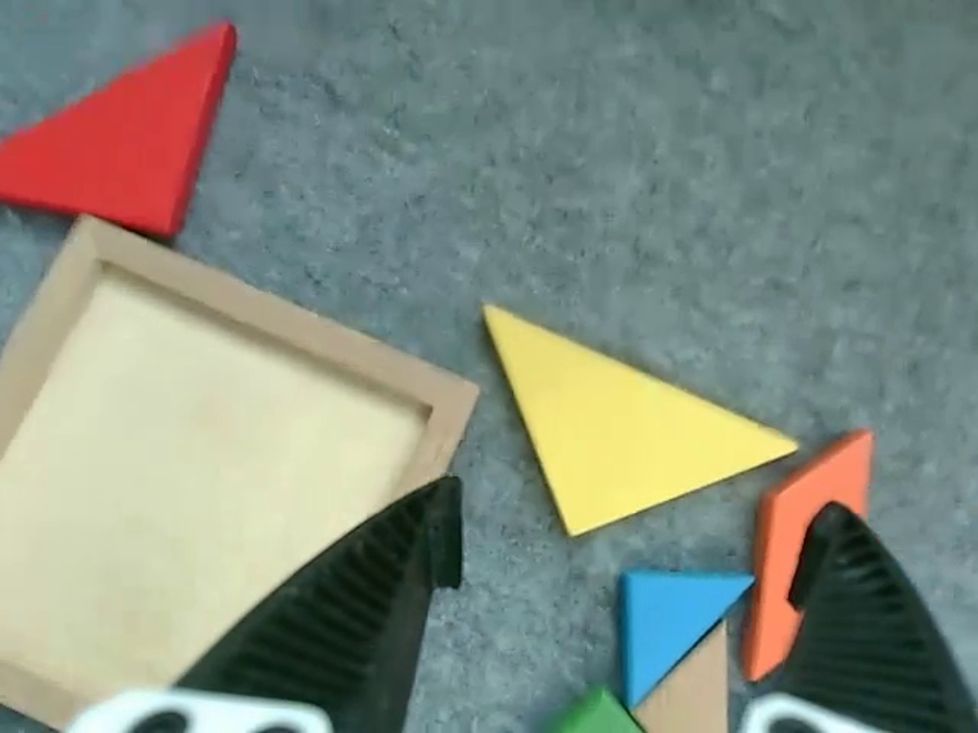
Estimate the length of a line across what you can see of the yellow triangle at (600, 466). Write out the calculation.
True span ~ 4.8 cm
Opposite edges: (571, 533), (642, 373)
Span in pixels = sqrt((642 - 571)**2 + (533 - 373)**2) = 175 px
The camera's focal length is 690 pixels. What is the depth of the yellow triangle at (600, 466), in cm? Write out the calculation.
Depth = focal length * true span / span in pixels = 690 * 4.8 / 175 = 18.9 cm
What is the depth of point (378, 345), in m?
0.187
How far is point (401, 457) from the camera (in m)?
0.189
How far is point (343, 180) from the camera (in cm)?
20.6
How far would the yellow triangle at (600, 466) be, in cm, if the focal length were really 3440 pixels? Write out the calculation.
Depth = focal length * true span / span in pixels = 3440 * 4.8 / 175 = 94.4 cm
